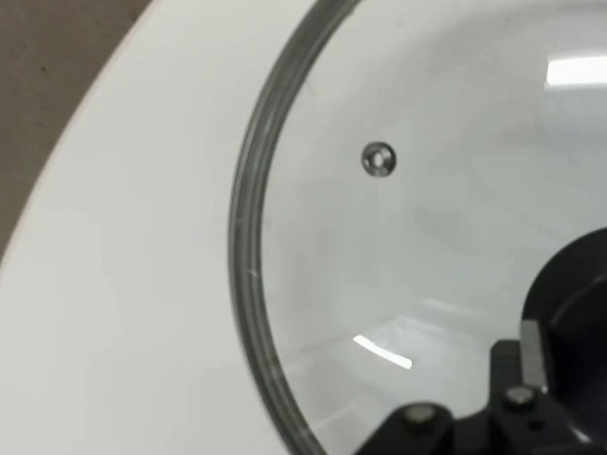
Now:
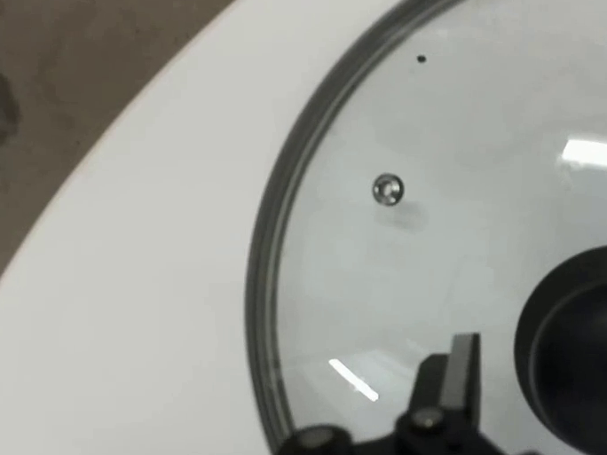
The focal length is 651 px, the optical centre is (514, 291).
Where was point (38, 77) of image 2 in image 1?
out of view
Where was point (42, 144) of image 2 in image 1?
out of view
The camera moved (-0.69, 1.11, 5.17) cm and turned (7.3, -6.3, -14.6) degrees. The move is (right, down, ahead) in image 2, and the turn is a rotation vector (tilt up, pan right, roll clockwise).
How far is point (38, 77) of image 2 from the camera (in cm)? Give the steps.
Same point in image 1: out of view, so can't triangulate
Depth ≈ 106.1 cm
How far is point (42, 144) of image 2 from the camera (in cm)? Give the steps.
Same point in image 1: out of view, so can't triangulate
Depth ≈ 107.3 cm
